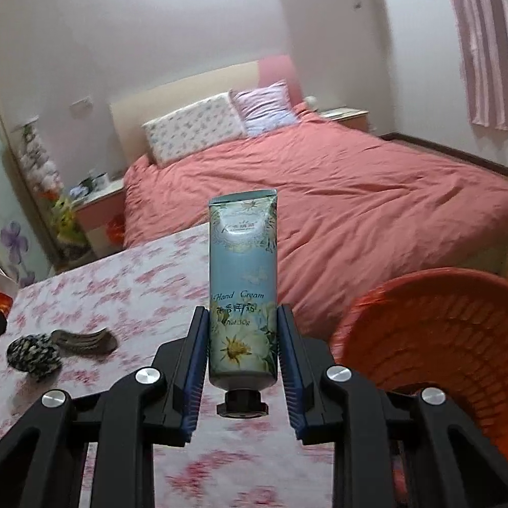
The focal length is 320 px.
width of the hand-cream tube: 2.4 centimeters.
